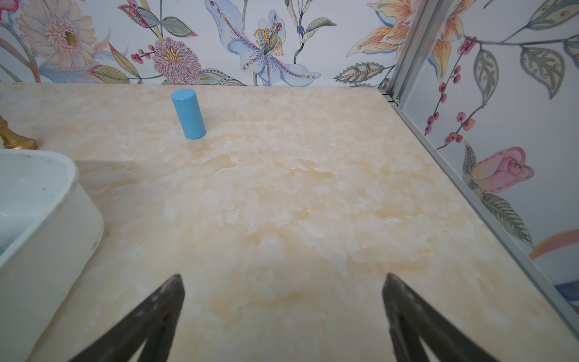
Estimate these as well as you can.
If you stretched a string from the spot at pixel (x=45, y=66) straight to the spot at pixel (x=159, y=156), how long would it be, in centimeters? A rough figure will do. Best guess: 39 centimeters.
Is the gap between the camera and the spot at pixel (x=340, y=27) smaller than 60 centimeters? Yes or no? Yes
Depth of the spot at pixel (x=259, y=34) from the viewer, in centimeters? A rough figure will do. Its depth is about 38 centimeters.
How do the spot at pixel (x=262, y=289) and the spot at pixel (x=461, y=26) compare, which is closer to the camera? That's the spot at pixel (x=262, y=289).
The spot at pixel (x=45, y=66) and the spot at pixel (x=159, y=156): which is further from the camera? It would be the spot at pixel (x=45, y=66).
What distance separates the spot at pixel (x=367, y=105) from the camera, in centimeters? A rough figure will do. The spot at pixel (x=367, y=105) sits about 39 centimeters away.
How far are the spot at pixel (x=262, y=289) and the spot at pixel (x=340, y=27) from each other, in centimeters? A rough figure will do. My estimate is 42 centimeters.
